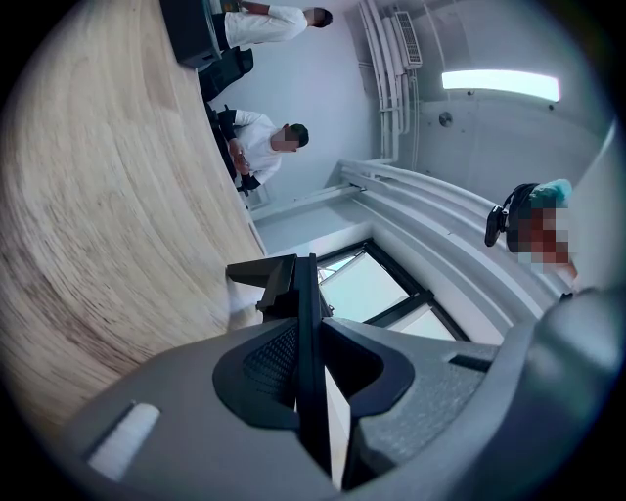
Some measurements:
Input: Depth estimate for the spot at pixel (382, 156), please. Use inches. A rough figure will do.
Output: Roughly 79 inches.
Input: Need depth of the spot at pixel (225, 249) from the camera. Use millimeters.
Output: 187 millimeters from the camera.
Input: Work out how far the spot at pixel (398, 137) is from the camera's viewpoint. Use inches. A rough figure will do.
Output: Close to 67 inches.
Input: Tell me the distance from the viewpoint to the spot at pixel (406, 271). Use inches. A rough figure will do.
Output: I'd say 50 inches.
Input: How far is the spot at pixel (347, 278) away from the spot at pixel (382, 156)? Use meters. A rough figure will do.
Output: I'd say 2.00 meters.
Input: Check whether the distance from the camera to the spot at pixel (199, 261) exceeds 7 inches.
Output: No
